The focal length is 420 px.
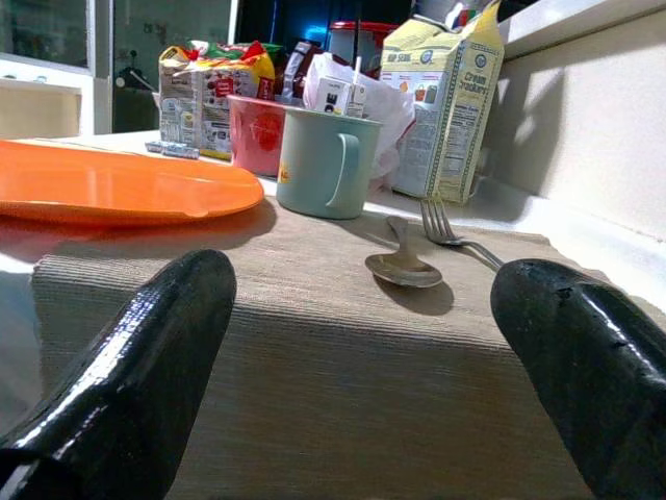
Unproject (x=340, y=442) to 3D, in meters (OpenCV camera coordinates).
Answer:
(0.004, 0.090, 0.193)

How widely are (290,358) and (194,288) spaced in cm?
10.8

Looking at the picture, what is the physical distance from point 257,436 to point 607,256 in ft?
0.95

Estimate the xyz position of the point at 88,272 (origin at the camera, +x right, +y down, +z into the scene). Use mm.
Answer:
(-101, 10, 174)

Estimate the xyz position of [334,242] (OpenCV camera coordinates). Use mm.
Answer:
(1, -3, 284)

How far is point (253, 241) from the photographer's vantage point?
25.1 centimetres

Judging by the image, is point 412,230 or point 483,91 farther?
point 483,91

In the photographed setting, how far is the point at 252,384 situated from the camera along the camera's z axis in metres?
0.18

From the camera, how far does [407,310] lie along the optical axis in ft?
0.64

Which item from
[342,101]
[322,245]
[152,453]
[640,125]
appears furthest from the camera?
[342,101]

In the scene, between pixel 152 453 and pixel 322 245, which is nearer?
pixel 152 453

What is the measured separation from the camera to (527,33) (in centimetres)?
48.9

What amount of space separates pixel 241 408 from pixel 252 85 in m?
0.48

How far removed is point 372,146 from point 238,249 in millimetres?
157

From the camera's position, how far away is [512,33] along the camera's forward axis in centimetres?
53.1

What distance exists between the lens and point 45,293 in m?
0.17

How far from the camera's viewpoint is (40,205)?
7.66 inches

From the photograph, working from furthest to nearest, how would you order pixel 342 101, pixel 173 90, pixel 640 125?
pixel 173 90 → pixel 342 101 → pixel 640 125

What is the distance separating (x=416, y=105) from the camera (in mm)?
503

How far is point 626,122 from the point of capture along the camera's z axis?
34.8 cm

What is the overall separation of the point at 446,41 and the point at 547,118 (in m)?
0.15

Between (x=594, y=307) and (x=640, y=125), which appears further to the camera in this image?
(x=640, y=125)

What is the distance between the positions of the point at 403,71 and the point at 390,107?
81 mm
